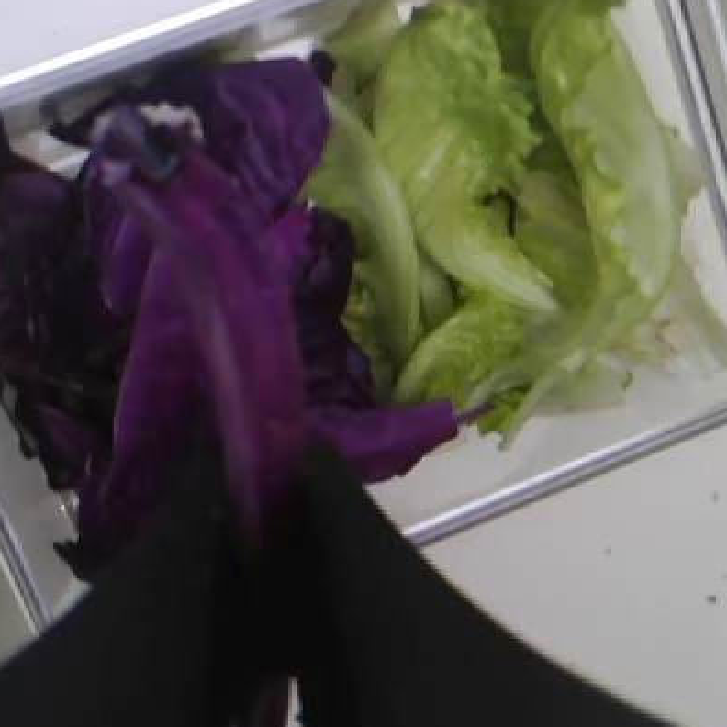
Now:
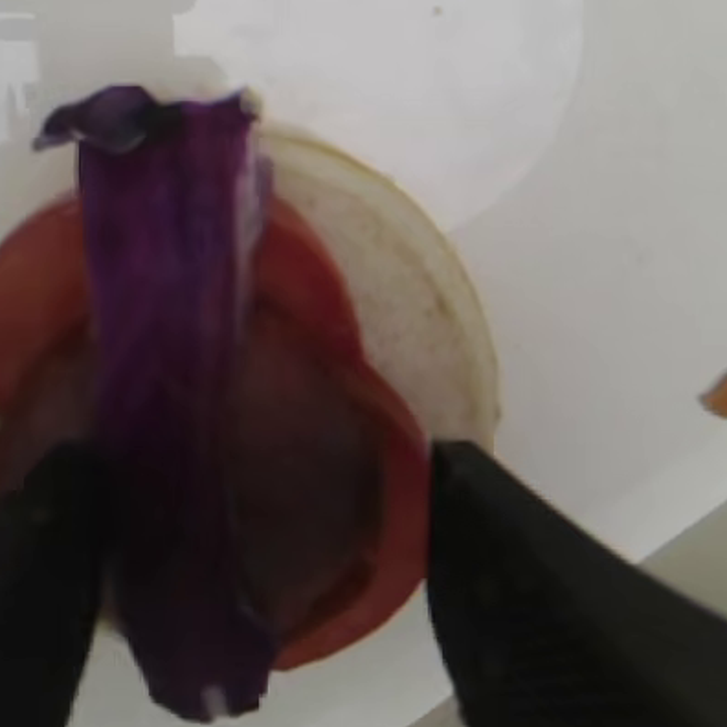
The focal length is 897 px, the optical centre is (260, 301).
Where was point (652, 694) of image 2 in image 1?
on the gripper
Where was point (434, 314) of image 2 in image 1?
out of view
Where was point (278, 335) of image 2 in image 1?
out of view
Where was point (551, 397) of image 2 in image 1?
out of view
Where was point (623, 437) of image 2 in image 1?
out of view
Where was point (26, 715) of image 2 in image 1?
on the gripper
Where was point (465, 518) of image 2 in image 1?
on the gripper
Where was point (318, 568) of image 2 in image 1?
out of view
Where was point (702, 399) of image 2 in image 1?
out of view
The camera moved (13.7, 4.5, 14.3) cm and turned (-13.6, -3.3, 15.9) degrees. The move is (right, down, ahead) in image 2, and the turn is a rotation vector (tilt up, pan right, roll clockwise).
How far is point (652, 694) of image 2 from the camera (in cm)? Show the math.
In image 1: it moves with the camera, so can't triangulate
Estimated depth ≈ 6.2 cm
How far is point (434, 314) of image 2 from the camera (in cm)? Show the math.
In image 1: out of view, so can't triangulate
Estimated depth ≈ 14.9 cm
